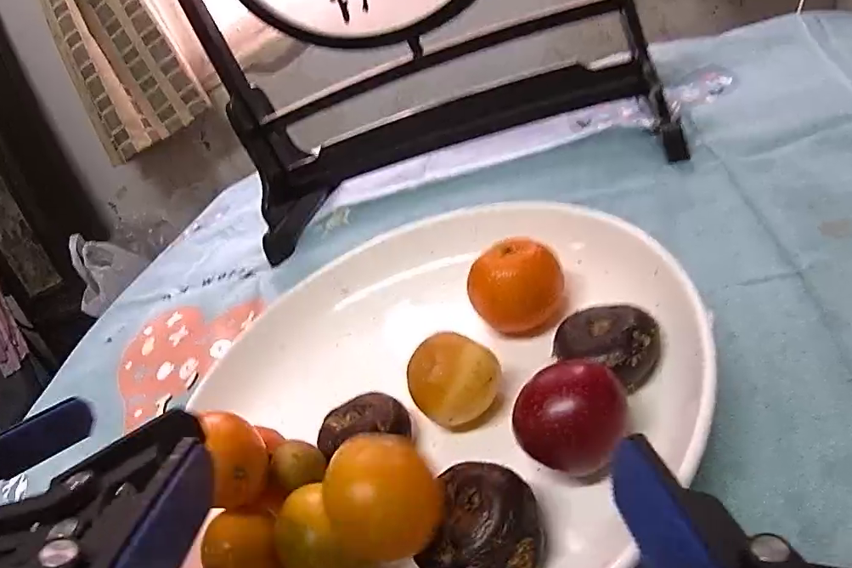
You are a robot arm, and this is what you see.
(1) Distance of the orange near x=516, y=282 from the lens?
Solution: 22.8 cm
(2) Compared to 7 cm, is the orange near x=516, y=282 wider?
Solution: no
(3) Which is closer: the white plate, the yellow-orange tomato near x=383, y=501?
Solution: the yellow-orange tomato
